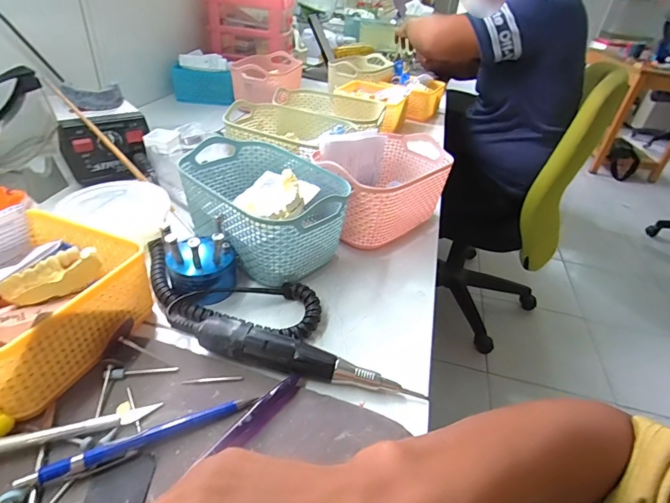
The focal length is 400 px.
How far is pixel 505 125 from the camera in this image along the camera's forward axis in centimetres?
110.7

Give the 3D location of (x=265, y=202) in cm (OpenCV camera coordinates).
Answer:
(-7.0, -5.0, 40.2)

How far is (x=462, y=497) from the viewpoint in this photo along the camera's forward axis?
18.2cm

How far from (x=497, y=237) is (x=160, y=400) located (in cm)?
124.6

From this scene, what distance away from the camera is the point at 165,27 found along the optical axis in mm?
857

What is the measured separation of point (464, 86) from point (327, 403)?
1.36 m

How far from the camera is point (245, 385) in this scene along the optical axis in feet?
0.95

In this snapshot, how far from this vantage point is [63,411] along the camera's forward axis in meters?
0.26

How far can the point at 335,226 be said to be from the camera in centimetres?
38.3

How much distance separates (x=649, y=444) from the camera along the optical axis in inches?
9.90

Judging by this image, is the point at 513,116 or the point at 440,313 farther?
the point at 440,313

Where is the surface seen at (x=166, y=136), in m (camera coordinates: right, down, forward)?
(-0.221, -0.150, 0.517)

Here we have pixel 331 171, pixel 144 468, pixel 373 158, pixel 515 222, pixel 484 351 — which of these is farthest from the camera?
pixel 484 351

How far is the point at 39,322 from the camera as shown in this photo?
0.780ft

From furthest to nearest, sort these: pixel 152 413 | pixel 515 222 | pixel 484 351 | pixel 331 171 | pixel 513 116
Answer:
pixel 484 351, pixel 515 222, pixel 513 116, pixel 331 171, pixel 152 413

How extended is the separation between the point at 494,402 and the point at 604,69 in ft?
3.47

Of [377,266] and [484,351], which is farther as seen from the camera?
[484,351]

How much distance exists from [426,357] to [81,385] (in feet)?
0.85

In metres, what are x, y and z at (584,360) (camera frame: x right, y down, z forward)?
(0.930, 0.407, 1.474)

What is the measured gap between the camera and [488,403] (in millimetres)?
1347

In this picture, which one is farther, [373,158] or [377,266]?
[373,158]

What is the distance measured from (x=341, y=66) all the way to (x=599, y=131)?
28.03 inches

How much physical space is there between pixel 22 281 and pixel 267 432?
19.3cm
